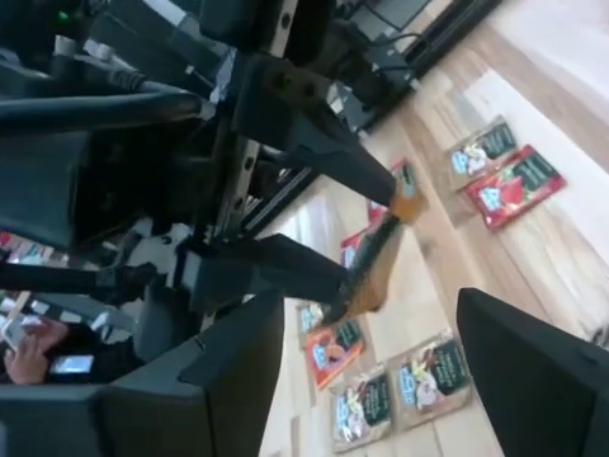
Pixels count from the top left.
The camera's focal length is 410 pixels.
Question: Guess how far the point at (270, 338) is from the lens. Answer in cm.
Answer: ~9.0 cm

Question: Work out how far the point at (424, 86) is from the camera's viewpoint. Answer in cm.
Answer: ~58.5 cm

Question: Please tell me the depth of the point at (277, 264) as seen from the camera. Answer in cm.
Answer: ~18.1 cm

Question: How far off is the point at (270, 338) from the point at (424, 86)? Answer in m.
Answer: ~0.574 m

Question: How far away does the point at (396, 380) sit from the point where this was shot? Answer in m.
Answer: ~0.374 m

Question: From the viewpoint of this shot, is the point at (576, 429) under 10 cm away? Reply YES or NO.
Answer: YES

